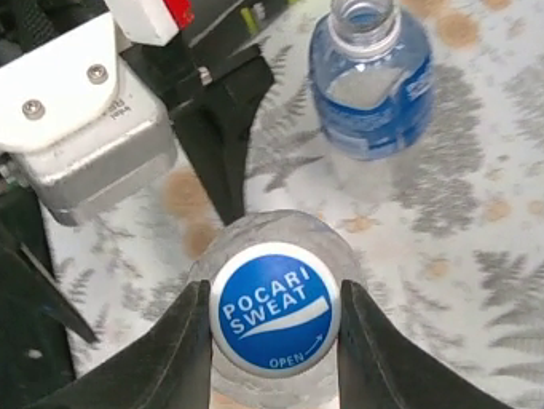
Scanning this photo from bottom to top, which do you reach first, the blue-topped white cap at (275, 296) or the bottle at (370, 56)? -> The blue-topped white cap.
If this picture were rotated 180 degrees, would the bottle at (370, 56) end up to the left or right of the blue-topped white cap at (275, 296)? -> Left.
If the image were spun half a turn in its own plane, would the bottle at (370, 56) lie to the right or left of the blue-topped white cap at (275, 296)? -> Left.
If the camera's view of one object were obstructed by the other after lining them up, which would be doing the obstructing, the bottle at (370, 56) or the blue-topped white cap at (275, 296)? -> The blue-topped white cap.
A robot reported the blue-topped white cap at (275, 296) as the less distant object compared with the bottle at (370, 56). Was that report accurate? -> Yes.
